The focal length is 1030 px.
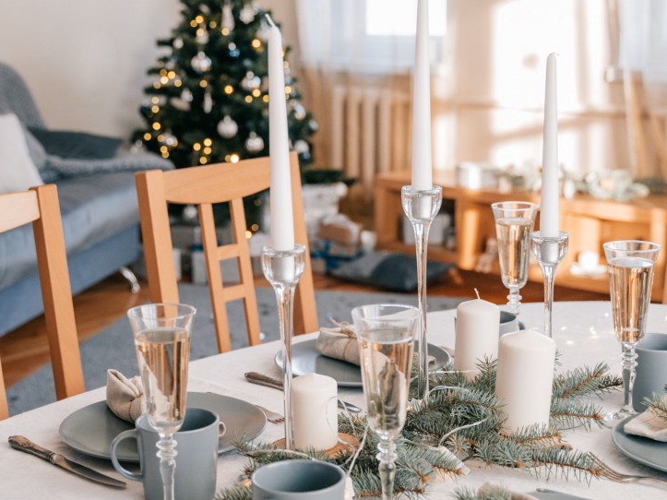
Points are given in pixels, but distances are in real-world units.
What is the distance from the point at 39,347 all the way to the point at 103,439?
103 inches

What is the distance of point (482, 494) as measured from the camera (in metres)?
0.95

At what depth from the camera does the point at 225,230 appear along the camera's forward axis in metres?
4.78

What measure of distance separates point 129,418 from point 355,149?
4202 millimetres

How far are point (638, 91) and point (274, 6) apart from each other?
2.20 metres

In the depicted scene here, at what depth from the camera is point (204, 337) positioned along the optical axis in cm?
369

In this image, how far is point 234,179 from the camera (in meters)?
1.86

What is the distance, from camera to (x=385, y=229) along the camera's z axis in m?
4.91

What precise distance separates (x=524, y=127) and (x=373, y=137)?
2.81ft

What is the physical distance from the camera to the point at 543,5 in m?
4.53

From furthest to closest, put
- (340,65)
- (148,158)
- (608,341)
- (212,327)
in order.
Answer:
(340,65) > (148,158) > (212,327) > (608,341)

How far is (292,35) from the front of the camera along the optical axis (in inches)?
222

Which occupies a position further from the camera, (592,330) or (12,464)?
(592,330)

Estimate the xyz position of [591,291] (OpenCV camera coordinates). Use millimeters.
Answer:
(1069, 174, 4273)

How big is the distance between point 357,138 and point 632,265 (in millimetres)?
4223

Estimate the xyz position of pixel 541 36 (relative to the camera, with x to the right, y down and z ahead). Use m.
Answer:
(0.92, -0.95, 4.58)

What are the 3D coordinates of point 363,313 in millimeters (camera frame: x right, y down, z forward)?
(28, 60, 972)

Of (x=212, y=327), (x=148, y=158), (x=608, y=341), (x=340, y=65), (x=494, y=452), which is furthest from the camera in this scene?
(x=340, y=65)

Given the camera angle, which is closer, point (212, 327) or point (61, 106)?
point (212, 327)

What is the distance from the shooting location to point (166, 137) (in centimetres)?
466

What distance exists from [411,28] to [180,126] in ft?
4.29

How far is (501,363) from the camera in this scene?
1.11 metres

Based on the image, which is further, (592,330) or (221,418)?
(592,330)
